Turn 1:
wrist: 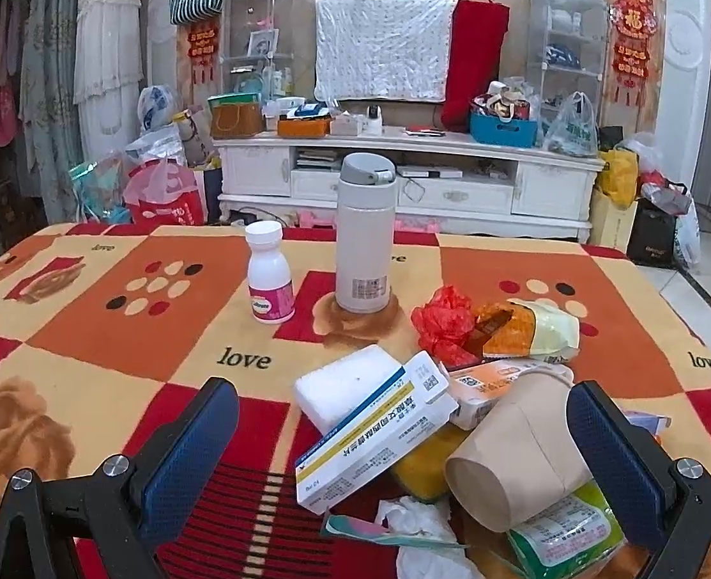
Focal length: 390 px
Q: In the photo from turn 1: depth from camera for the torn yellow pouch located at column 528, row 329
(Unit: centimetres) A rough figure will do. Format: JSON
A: {"result_cm": 31}
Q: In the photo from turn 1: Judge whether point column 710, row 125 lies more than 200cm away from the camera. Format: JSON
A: {"result": true}
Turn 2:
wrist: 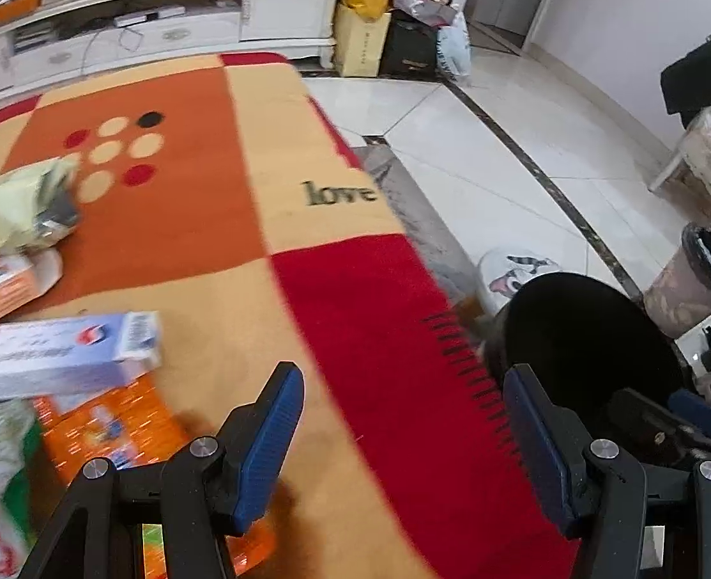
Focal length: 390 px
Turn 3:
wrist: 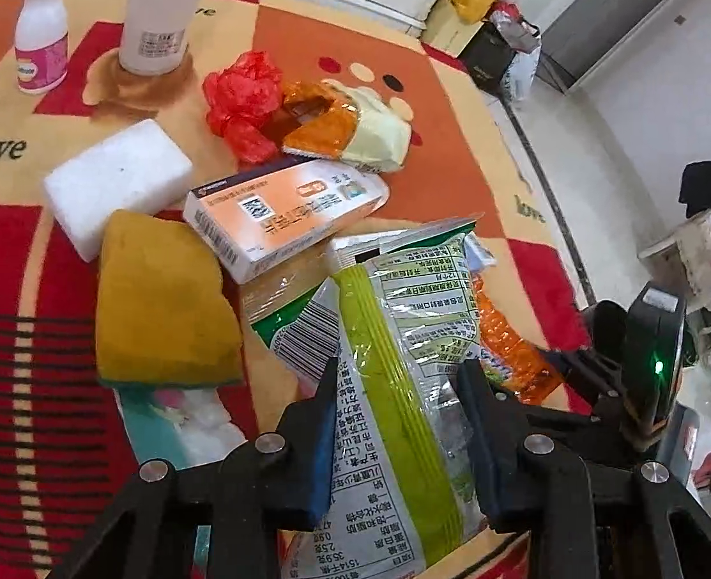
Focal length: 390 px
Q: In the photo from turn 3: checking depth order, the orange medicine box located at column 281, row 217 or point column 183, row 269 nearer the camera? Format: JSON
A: {"result": "point column 183, row 269"}
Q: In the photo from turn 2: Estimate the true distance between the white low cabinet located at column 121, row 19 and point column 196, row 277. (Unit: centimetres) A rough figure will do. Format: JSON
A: {"result_cm": 171}
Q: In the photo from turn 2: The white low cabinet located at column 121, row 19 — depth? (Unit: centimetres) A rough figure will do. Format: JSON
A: {"result_cm": 115}
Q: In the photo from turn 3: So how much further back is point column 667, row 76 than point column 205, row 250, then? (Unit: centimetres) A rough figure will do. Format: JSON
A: {"result_cm": 180}
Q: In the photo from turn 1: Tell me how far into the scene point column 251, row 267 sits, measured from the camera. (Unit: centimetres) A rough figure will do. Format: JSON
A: {"result_cm": 42}
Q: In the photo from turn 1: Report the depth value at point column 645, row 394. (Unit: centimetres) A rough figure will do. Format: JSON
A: {"result_cm": 30}
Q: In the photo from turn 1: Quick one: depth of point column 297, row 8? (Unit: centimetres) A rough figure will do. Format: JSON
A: {"result_cm": 182}
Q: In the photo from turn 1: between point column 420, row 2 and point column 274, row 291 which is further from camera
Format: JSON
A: {"result": "point column 420, row 2"}
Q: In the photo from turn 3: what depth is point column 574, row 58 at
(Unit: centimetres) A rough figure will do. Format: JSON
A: {"result_cm": 318}
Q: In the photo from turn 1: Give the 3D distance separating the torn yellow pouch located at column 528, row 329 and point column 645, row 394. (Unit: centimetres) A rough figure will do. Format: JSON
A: {"result_cm": 16}
